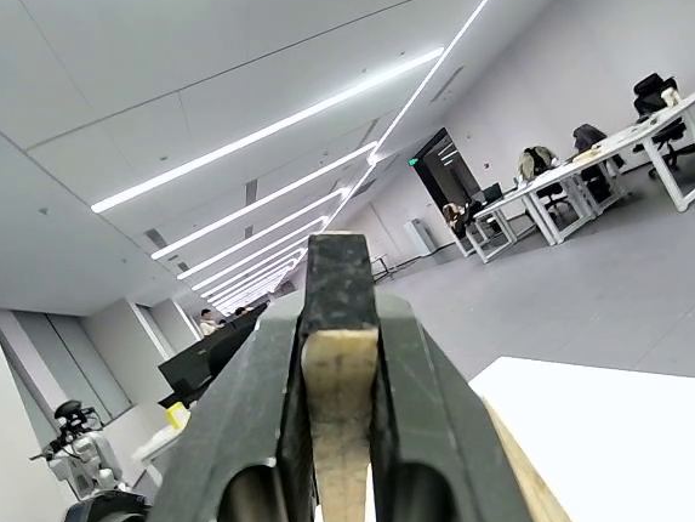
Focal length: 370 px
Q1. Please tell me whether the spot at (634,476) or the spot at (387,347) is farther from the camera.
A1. the spot at (634,476)

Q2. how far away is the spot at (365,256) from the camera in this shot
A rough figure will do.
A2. approximately 0.08 m

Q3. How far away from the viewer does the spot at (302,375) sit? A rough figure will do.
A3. approximately 0.07 m

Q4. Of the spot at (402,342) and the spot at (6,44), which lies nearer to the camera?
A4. the spot at (402,342)

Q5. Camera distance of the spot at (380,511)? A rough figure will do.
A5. approximately 0.06 m

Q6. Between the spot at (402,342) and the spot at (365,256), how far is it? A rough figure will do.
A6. approximately 0.02 m

